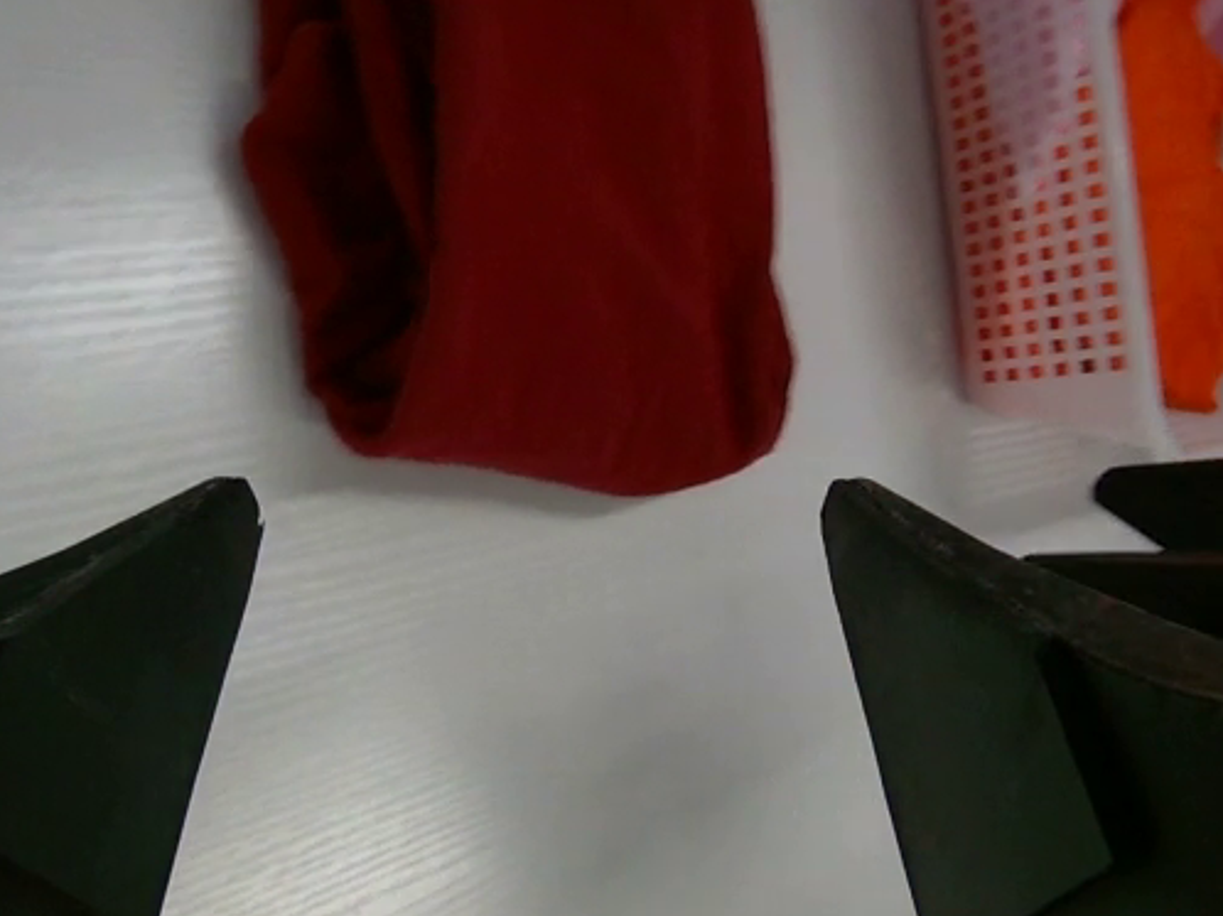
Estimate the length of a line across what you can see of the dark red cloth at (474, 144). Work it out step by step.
Real span ≈ 16.8 cm
Endpoints: (247, 165), (768, 117)
Span in pixels = sqrt((768 - 247)^2 + (165 - 117)^2) = 523 px
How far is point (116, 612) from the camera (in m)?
0.105
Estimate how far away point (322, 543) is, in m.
0.278
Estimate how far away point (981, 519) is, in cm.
48.5
